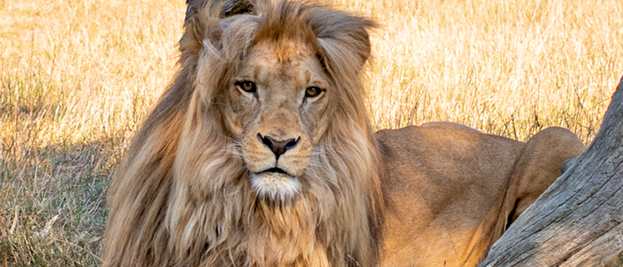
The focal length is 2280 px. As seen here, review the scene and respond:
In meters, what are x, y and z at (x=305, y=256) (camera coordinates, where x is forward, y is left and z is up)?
(9.82, 0.03, -0.53)

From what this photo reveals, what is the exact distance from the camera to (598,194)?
29.4 feet

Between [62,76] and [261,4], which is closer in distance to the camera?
[261,4]

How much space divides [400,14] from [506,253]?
52.4 ft

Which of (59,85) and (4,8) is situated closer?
(59,85)

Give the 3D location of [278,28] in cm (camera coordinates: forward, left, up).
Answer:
(960, 14, 44)

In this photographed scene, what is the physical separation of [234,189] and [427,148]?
8.32ft

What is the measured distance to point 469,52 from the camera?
20248 millimetres

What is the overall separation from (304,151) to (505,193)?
264 cm

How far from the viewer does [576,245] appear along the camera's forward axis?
8.95 meters

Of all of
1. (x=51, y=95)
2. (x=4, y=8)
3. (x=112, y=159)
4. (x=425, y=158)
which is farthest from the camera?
(x=4, y=8)

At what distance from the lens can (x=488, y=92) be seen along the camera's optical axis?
1799 centimetres

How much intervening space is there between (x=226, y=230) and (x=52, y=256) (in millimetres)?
2365

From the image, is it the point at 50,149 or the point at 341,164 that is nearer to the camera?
the point at 341,164

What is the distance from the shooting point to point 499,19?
23.6 metres

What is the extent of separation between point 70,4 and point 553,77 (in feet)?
43.0

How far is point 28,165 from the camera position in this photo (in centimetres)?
1481

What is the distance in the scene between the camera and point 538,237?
8.99m

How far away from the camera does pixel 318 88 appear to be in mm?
9677

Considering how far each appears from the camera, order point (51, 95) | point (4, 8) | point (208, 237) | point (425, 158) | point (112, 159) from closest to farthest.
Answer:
1. point (208, 237)
2. point (425, 158)
3. point (112, 159)
4. point (51, 95)
5. point (4, 8)

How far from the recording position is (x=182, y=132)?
1004 cm

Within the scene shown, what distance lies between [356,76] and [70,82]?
386 inches

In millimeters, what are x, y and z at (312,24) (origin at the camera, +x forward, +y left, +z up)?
(9760, -6, 468)
